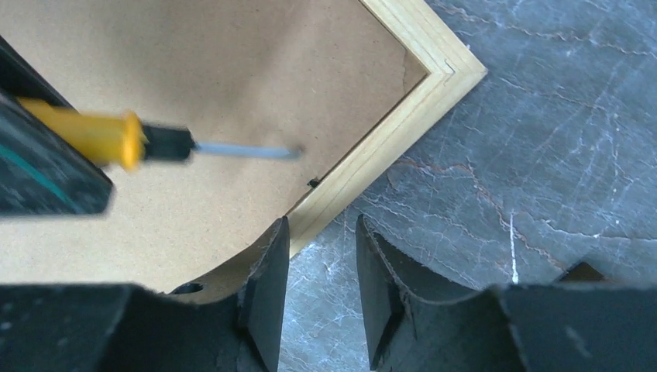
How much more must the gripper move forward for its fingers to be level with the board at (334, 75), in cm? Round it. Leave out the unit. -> 4
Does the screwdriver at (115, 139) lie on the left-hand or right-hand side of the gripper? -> left
